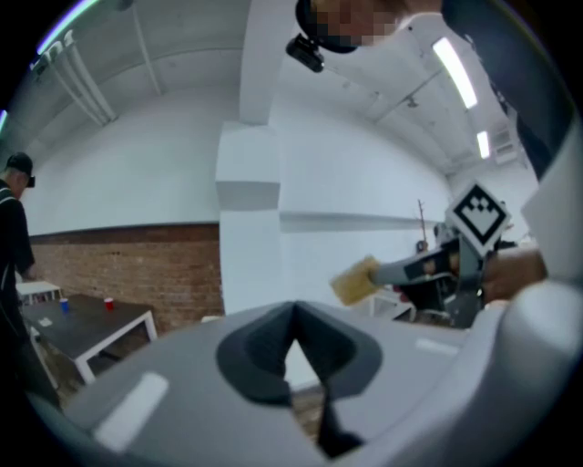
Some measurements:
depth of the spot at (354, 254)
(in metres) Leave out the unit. 1.340
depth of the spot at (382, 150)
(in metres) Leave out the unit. 1.583
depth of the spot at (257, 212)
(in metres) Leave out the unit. 0.925
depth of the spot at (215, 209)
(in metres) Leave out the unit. 0.894
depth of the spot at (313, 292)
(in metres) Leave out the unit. 1.155
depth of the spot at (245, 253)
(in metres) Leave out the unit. 0.869
